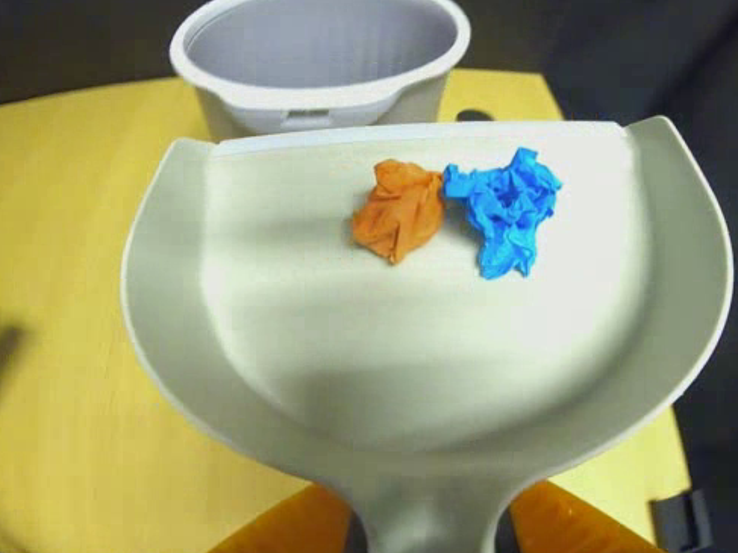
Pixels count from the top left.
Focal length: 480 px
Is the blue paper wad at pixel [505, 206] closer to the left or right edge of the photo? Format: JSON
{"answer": "right"}
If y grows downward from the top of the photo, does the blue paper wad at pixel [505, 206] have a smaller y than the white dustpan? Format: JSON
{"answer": "yes"}
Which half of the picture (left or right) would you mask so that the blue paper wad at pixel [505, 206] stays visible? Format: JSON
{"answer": "left"}
